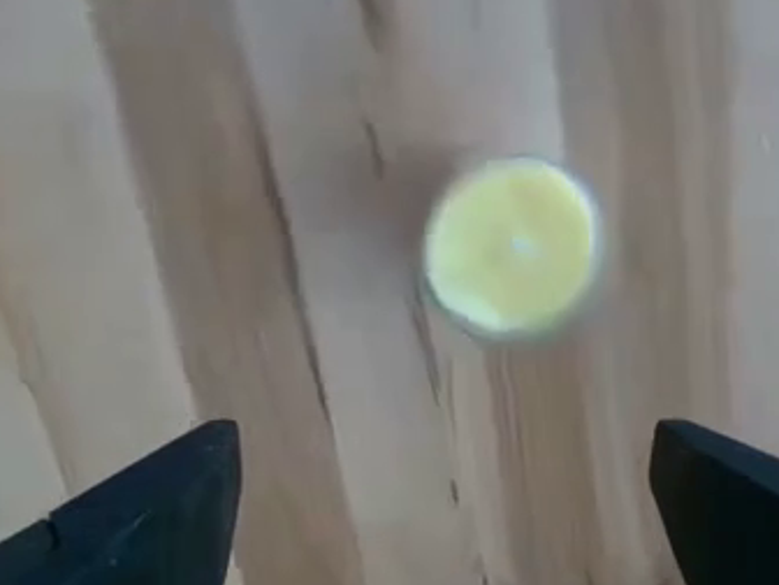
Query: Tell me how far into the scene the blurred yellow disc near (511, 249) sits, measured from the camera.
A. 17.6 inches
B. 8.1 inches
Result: B
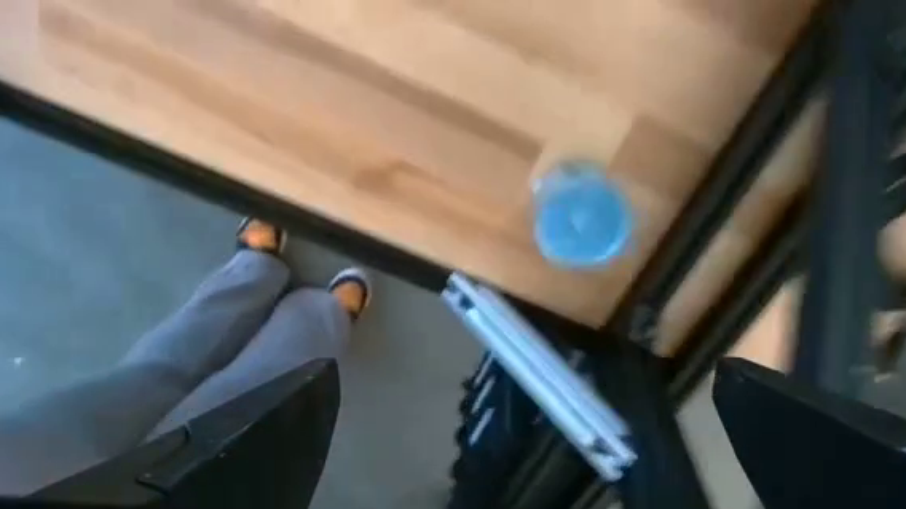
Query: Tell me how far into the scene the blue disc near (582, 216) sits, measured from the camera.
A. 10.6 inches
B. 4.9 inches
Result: A
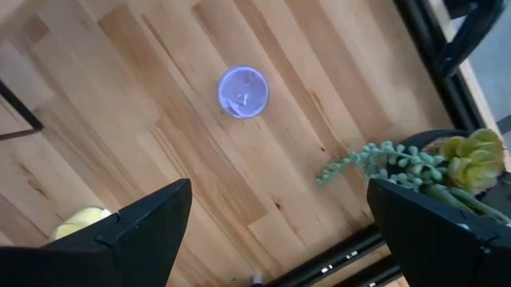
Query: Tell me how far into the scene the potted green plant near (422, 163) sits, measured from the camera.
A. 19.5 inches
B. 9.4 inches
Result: B
